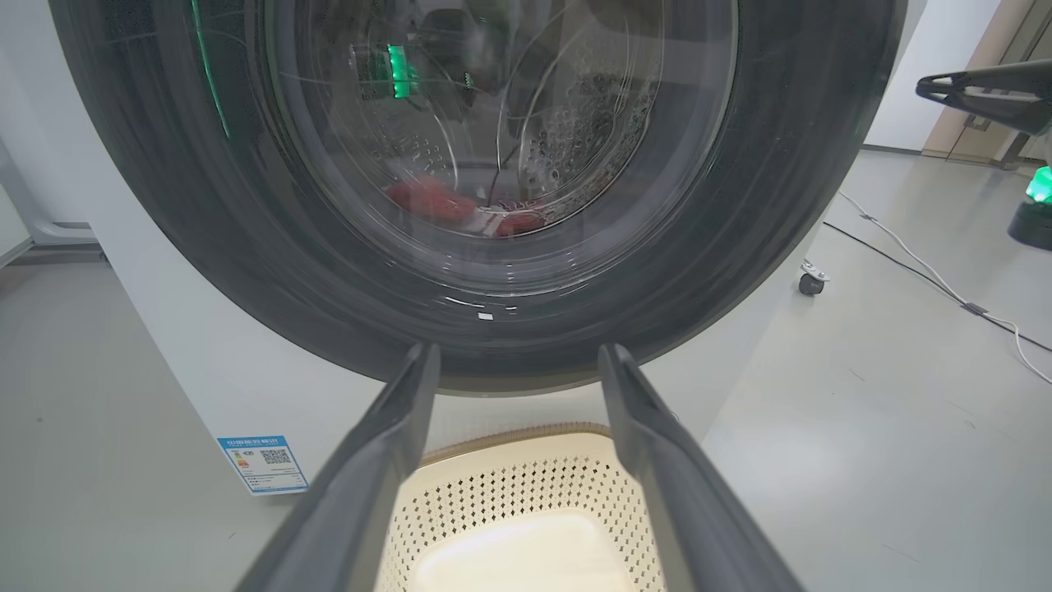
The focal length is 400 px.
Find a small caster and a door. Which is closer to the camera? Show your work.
Small caster: pixel (811, 284), depth ≈ 93.6 cm
Door: pixel (519, 353), depth ≈ 32.0 cm
Depths: 32.0 < 93.6
Closer: door
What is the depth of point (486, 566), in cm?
40.5
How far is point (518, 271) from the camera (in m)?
0.336
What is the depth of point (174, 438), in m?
0.497
